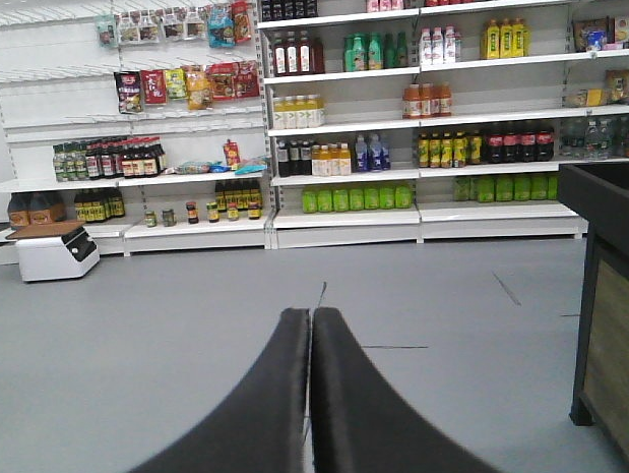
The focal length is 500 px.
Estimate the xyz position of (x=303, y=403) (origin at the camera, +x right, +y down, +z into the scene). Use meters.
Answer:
(-0.002, 0.026, 0.081)

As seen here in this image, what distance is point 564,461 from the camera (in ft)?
4.39

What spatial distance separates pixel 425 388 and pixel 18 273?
8.314ft

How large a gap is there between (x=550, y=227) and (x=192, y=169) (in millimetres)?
2145

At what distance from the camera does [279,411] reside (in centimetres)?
7.5

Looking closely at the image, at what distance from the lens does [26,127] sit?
3.39 metres

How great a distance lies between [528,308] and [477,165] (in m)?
1.13

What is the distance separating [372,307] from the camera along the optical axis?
2.25m

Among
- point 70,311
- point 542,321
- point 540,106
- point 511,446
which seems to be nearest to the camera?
point 511,446

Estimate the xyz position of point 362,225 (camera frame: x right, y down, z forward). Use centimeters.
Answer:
(28.3, -6.6, 299.7)

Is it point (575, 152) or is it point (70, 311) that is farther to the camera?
point (575, 152)

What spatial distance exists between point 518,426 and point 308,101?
202.5 centimetres

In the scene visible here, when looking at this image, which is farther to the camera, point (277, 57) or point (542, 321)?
point (277, 57)

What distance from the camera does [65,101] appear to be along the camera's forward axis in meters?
3.31

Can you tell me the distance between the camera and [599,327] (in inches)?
51.51

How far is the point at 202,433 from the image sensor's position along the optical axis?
69 mm

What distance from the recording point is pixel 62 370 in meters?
1.93

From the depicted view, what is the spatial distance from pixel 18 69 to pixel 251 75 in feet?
5.05

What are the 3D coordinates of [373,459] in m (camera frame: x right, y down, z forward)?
(0.007, 0.027, 0.063)

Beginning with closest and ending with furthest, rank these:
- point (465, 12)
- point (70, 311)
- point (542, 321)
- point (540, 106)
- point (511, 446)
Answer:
point (511, 446), point (542, 321), point (70, 311), point (465, 12), point (540, 106)

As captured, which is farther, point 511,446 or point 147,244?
point 147,244

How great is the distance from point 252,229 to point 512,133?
5.380 feet

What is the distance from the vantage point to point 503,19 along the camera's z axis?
8.949 feet
